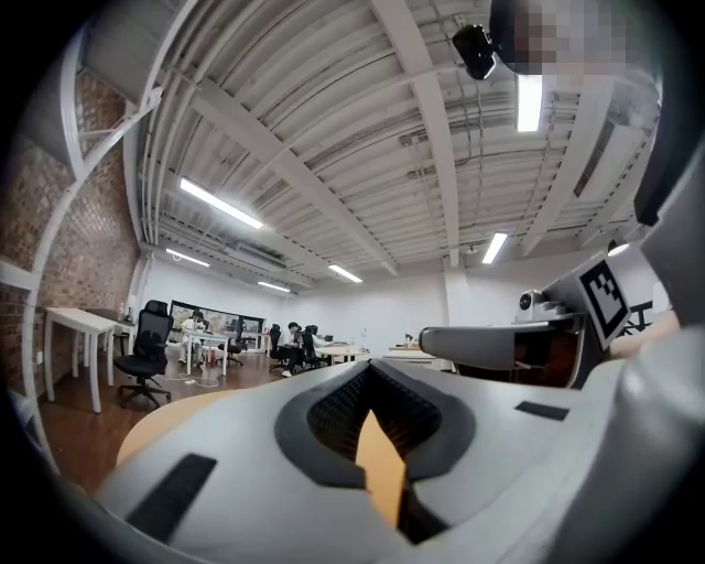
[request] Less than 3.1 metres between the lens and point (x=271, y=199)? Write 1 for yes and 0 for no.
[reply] 1
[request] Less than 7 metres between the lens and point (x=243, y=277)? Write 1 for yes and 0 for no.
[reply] 1
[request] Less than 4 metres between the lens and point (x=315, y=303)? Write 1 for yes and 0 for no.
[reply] 0
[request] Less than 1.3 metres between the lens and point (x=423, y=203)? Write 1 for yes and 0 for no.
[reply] 0
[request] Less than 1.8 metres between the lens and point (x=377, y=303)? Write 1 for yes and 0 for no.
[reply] 0
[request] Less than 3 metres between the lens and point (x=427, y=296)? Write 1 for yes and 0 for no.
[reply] 0
